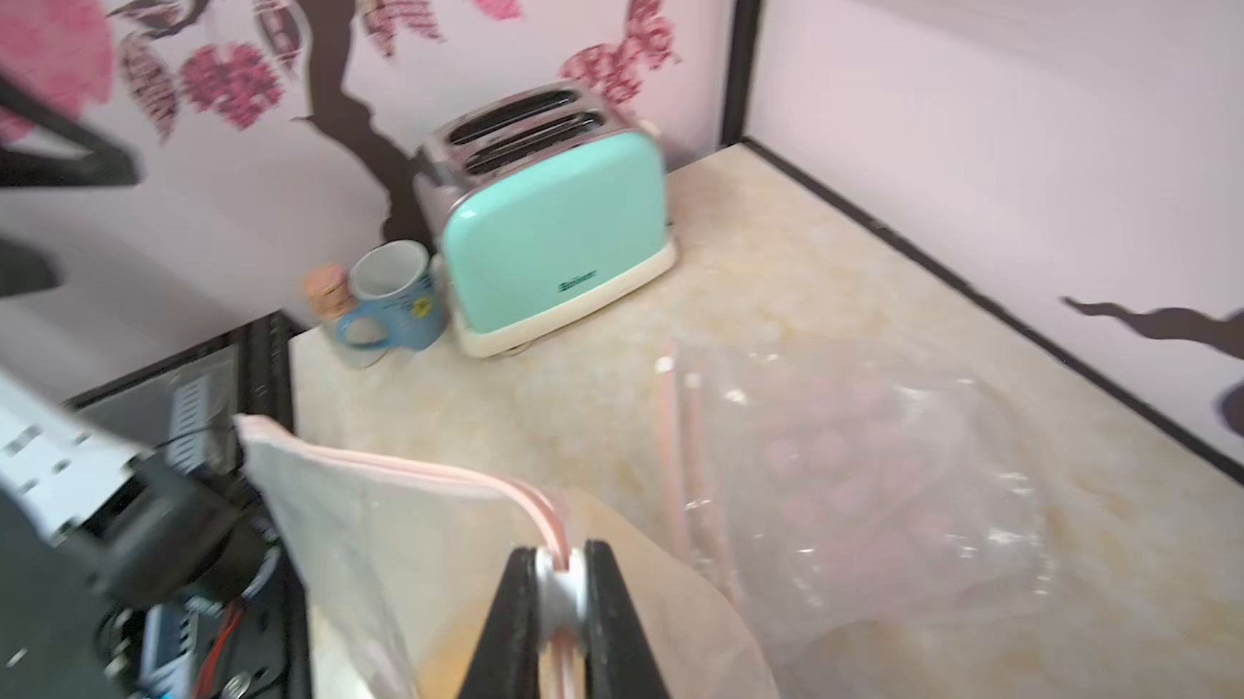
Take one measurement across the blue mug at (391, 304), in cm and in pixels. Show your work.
True span ≈ 11.0 cm
Edge pixels: (390, 346), (393, 242)
Span in pixels = √((393 − 390)² + (346 − 242)²) = 104 px
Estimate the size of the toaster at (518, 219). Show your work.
True span ≈ 23.7 cm
Edge pixels: (437, 247), (665, 171)
Span in pixels = √((665 − 437)² + (247 − 171)²) = 240 px
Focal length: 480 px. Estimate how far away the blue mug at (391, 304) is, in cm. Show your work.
Depth = focal length × true span / span in pixels = 480 × 11.0 / 104 = 50.8 cm
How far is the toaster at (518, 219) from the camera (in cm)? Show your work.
Depth = focal length × true span / span in pixels = 480 × 23.7 / 240 = 47.4 cm
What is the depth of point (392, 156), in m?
0.602
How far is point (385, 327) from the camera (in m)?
0.533
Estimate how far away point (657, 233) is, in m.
0.543
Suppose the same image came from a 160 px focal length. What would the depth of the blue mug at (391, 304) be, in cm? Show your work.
Depth = focal length × true span / span in pixels = 160 × 11.0 / 104 = 16.9 cm
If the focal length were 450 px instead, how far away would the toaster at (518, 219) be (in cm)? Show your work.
Depth = focal length × true span / span in pixels = 450 × 23.7 / 240 = 44.4 cm
